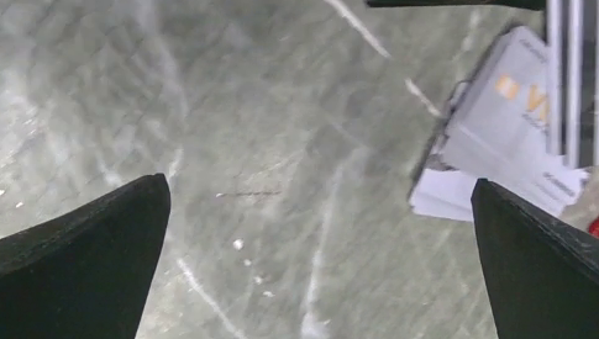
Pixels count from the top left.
Give me the depth of point (190, 33). Roughly is fine. Write numbers in words.
Twenty centimetres

Point (284, 114) or point (447, 204), which one's closer?
Point (284, 114)

Where along the depth axis is point (330, 114), counting from the camera? Roughly is fine. Write numbers in words.
Twenty-two centimetres

